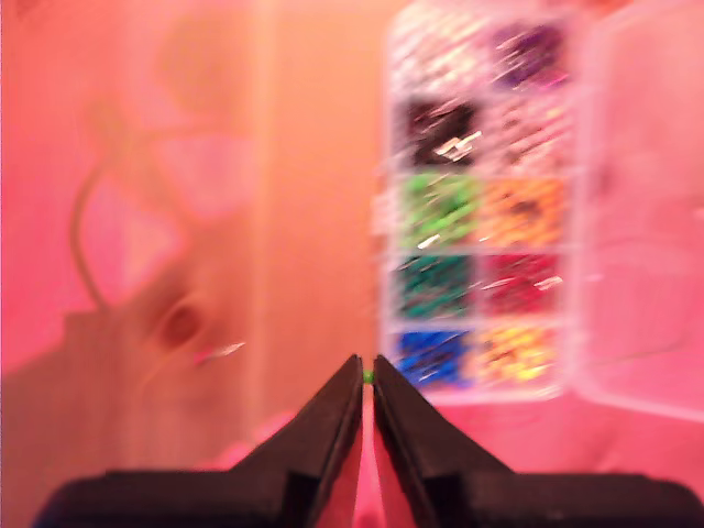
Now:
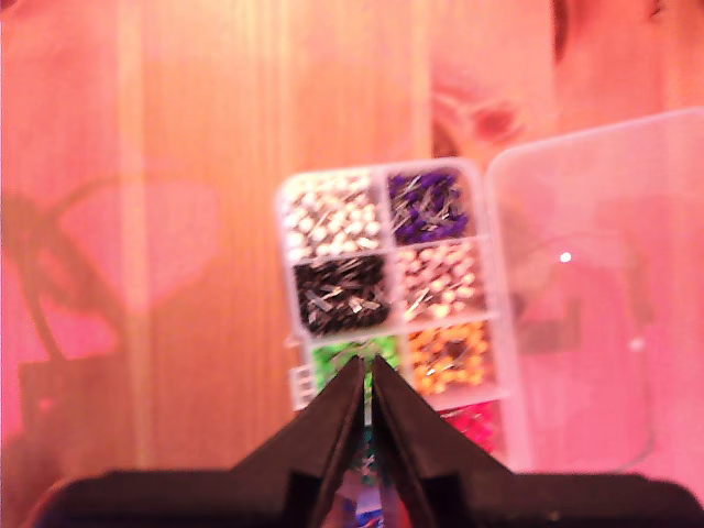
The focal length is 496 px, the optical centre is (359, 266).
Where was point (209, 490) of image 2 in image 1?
on the gripper
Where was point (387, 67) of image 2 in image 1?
out of view
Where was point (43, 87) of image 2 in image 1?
out of view
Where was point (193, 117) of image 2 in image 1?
out of view
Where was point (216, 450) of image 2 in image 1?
[321, 283]
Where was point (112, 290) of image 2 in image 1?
[237, 130]
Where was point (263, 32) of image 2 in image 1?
out of view
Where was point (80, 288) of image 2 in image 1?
[210, 125]
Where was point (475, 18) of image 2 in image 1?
out of view
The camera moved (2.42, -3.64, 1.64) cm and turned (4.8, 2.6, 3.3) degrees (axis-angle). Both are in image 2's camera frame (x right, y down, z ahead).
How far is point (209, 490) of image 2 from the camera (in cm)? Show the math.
Same point in image 1: it moves with the camera, so can't triangulate
Depth ≈ 5.5 cm
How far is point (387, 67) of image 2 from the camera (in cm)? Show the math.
Same point in image 1: out of view, so can't triangulate
Depth ≈ 16.7 cm
